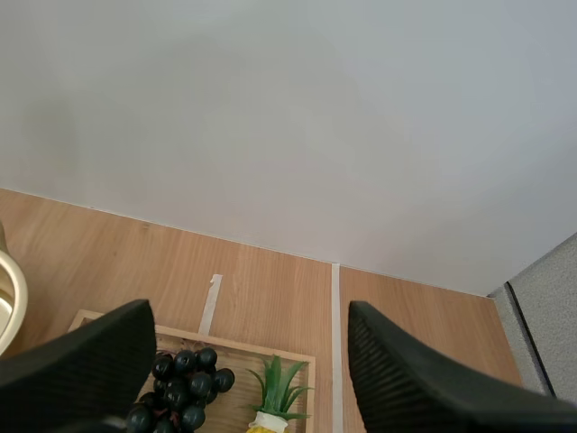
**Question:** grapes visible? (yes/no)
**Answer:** Yes.

